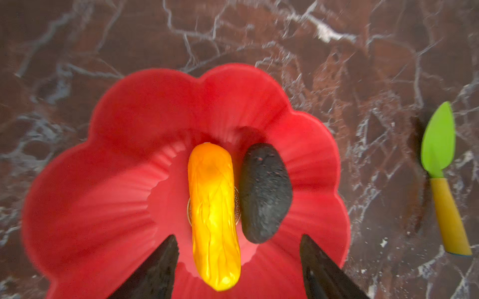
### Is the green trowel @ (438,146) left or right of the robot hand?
Pretty sure it's right.

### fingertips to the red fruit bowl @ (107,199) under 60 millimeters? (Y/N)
N.

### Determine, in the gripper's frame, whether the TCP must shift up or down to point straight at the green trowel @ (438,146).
Move down.

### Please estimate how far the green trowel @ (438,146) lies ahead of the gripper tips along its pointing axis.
Close to 177 millimeters.

